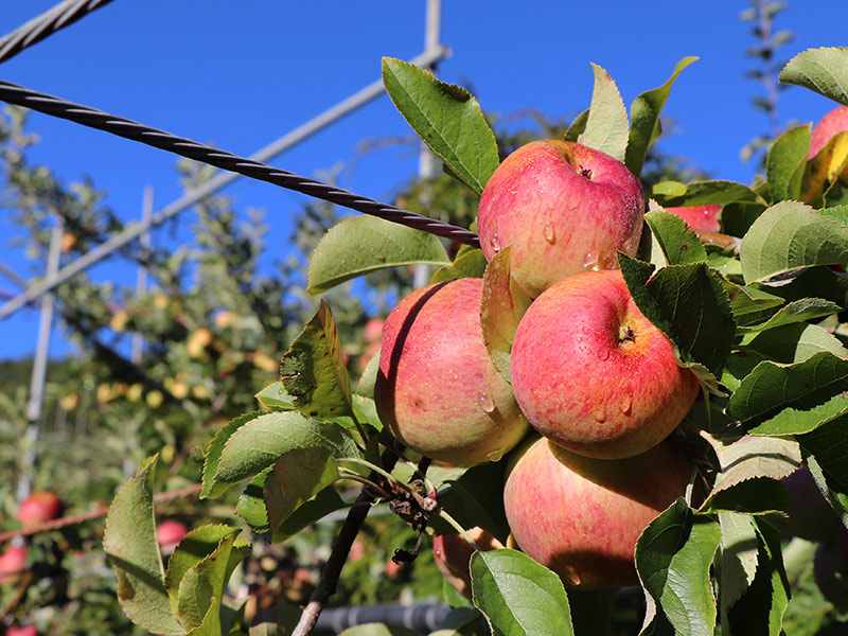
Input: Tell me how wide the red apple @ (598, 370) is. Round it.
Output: roughly 7 cm
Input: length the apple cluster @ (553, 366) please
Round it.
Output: roughly 19 cm
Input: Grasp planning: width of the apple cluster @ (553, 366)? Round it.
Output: roughly 13 cm
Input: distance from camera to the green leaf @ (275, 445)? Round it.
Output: roughly 49 cm
